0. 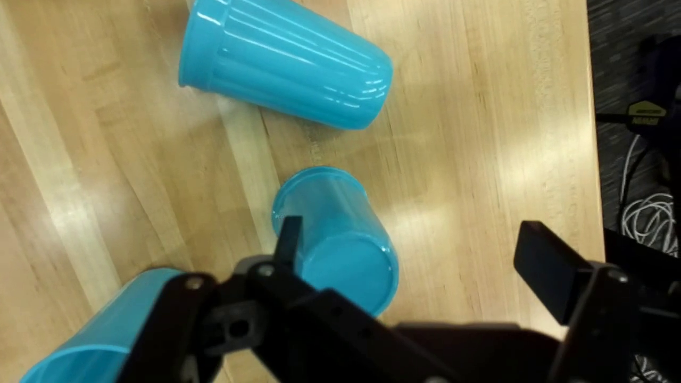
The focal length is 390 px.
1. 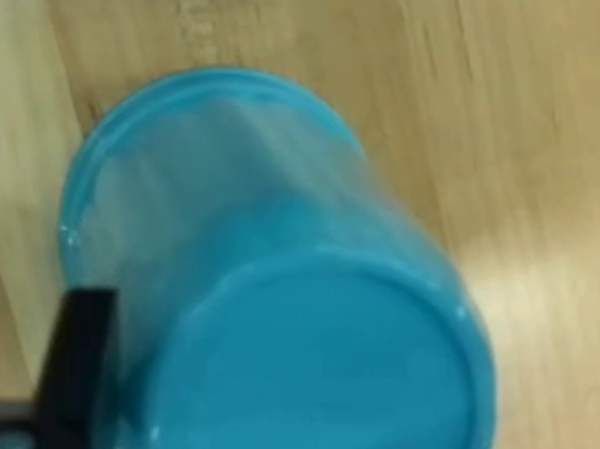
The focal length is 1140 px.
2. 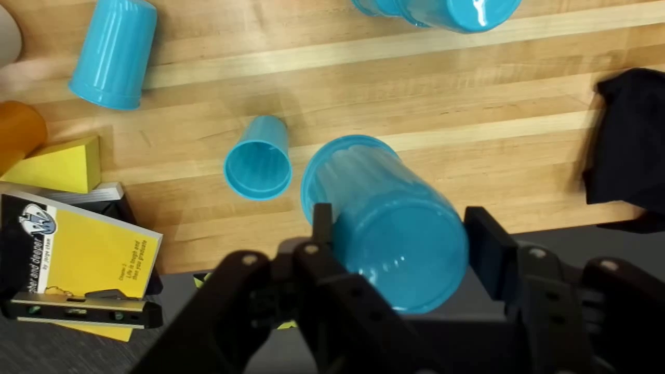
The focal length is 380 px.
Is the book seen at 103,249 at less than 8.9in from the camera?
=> nope
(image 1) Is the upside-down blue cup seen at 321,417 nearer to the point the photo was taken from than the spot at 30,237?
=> yep
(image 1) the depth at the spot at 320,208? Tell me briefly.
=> About 6.6in from the camera.
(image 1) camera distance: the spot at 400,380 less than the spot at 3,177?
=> yep
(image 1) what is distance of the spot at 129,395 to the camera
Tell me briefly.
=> Somewhere near 6.0in.
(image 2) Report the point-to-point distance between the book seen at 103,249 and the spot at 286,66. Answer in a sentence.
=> They're about 14.2in apart.
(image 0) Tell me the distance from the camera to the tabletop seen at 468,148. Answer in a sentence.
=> The depth is 12.5in.
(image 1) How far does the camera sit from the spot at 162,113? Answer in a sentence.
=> The camera is 9.6in from the spot at 162,113.
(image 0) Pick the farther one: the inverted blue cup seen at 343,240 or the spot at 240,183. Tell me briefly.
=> Farther: the spot at 240,183
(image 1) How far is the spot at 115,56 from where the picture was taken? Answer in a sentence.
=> I'd say 10.3in.
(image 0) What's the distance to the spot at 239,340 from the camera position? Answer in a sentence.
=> The camera is 4.4in from the spot at 239,340.
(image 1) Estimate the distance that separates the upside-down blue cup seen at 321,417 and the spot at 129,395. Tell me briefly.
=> Somewhere around 1.1in.
